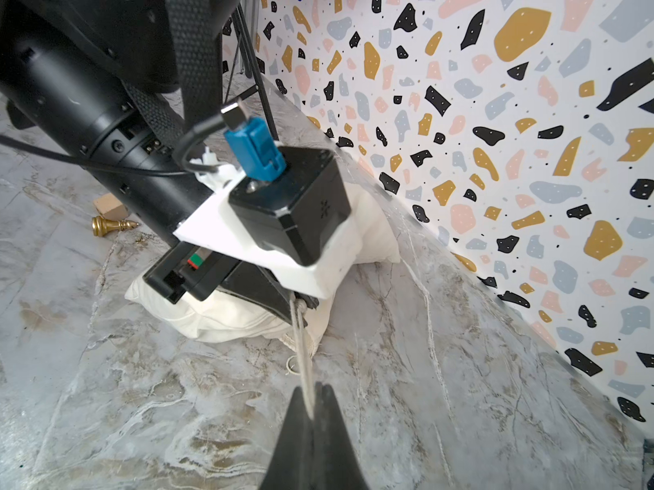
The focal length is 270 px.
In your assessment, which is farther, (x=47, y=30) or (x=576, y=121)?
(x=576, y=121)

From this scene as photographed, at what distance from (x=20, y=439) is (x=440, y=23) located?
0.75 meters

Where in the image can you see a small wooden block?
(110, 204)

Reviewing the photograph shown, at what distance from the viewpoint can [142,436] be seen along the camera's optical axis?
0.984ft

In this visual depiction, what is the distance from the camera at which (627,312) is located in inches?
18.13

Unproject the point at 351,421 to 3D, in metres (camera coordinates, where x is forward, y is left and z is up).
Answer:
(0.373, -0.032, -0.222)

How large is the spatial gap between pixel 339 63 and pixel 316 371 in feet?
1.91

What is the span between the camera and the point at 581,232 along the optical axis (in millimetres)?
458

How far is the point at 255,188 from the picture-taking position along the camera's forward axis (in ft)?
0.29

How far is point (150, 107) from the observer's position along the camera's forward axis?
13.1 centimetres

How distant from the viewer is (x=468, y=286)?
1.852 ft

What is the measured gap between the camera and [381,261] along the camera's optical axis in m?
0.52

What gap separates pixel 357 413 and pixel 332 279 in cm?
35.0

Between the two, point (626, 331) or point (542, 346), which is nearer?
point (626, 331)

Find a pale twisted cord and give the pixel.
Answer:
(301, 344)

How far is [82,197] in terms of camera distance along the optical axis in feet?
1.38

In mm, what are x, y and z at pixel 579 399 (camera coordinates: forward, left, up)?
(503, -440, -252)

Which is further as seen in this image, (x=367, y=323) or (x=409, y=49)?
(x=409, y=49)

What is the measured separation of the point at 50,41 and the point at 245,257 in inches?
4.94
